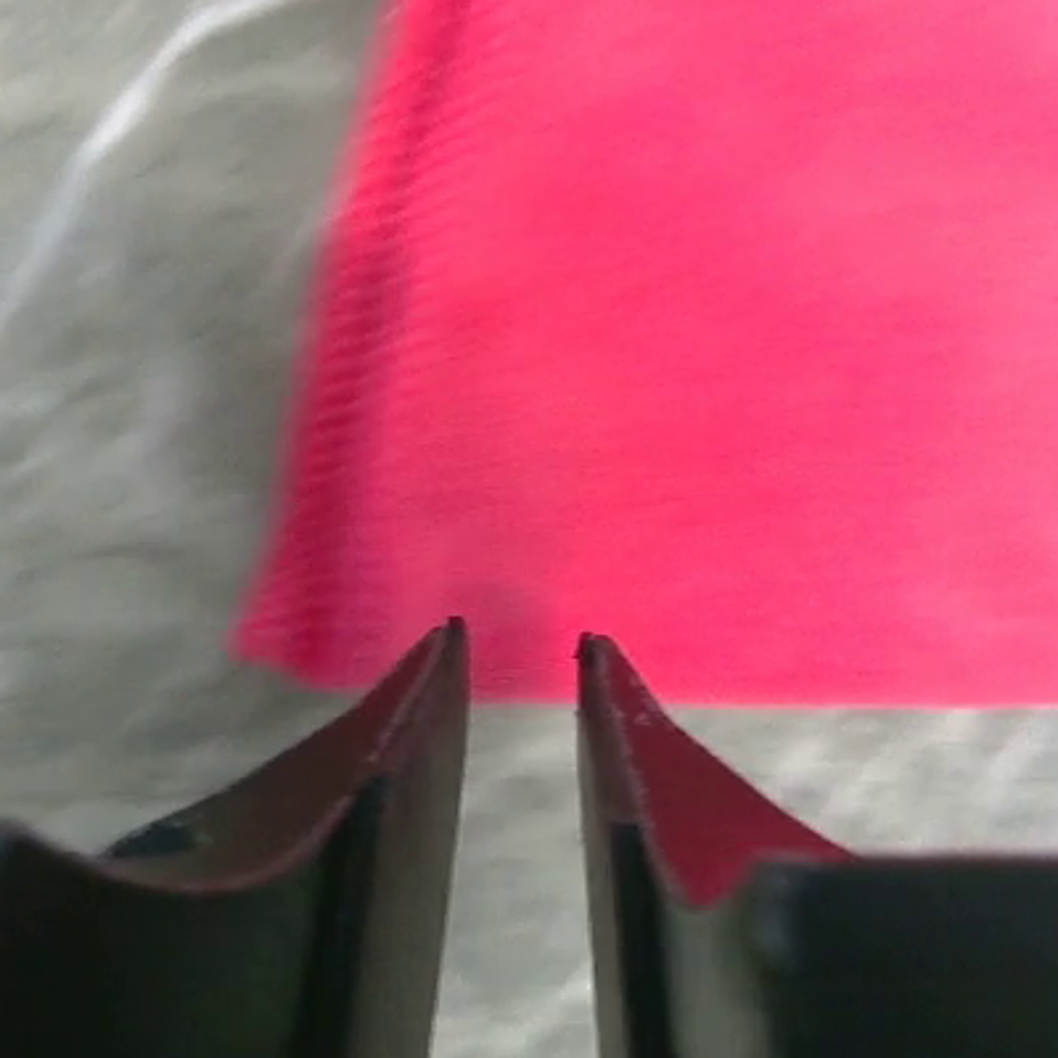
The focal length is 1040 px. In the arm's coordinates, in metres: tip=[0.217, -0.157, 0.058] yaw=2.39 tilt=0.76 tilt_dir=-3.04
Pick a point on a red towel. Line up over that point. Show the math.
Red towel: at (845, 310)
Spot straight below the gripper: (398, 557)
Offset right in the image ≈ 0.096 m
Offset up in the image ≈ 0.039 m
Image right, in the arm's axes = (cos(yaw), sin(yaw)) = (cos(2.39), sin(2.39)) = (-0.731, 0.683)
Image up, in the arm's axes = (-sin(yaw), cos(yaw)) = (-0.683, -0.731)
Move = offset right × image right + offset up × image up = 0.096 × (-0.731, 0.683) + 0.039 × (-0.683, -0.731) = (-0.097, 0.037) m
Goal = tip + move = (0.217, -0.157) + (-0.097, 0.037) = (0.120, -0.120) m
Distance to move = √((-0.097)² + 0.037²) = 0.104 m
Lined up before the move (within 0.02 m)? 0.104 ≥ 0.02, so no
